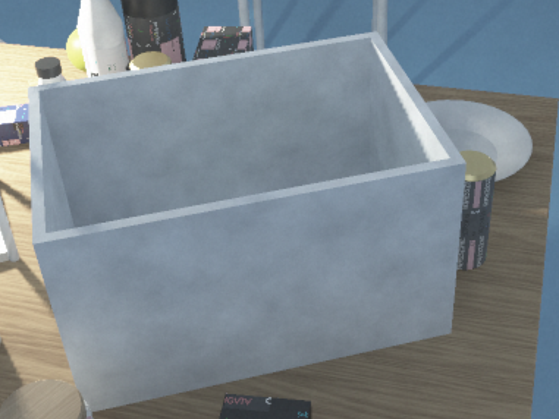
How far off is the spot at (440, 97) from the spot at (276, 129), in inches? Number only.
14.0

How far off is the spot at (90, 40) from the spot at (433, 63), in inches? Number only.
72.7

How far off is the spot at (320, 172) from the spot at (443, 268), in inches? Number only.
10.2

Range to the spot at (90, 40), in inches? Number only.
47.9

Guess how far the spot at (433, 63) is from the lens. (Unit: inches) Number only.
113.8

